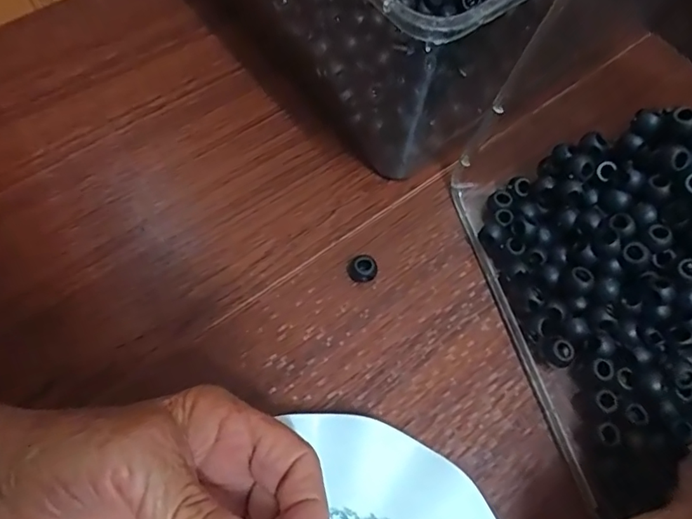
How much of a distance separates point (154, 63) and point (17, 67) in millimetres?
92

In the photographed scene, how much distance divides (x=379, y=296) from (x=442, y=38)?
0.152 m

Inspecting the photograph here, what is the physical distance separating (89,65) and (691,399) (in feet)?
1.397

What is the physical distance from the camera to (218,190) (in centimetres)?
31.8

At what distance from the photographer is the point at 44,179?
323mm

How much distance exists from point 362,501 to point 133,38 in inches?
13.50

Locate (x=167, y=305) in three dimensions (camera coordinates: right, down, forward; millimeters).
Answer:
(-102, 26, 288)

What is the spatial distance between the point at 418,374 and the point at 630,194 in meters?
0.153

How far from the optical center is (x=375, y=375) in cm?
27.5

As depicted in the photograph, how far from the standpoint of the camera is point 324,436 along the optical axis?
0.244 m

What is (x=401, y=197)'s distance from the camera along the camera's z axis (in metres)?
0.321

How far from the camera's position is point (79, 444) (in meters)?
0.172

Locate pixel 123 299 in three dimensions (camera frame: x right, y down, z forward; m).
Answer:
(-0.128, 0.023, 0.290)

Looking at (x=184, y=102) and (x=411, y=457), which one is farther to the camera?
(x=184, y=102)

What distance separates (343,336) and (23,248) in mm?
203

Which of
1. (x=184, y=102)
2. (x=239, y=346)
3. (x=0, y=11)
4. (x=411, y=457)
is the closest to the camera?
(x=411, y=457)

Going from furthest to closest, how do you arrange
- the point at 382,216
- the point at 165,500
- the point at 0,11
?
the point at 0,11 > the point at 382,216 > the point at 165,500

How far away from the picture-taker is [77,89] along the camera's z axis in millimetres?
347

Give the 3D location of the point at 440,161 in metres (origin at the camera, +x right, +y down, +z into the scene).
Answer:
(0.062, -0.064, 0.329)

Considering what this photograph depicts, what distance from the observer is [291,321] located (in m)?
0.286

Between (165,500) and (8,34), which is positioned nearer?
(165,500)

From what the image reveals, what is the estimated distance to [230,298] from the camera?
290 millimetres
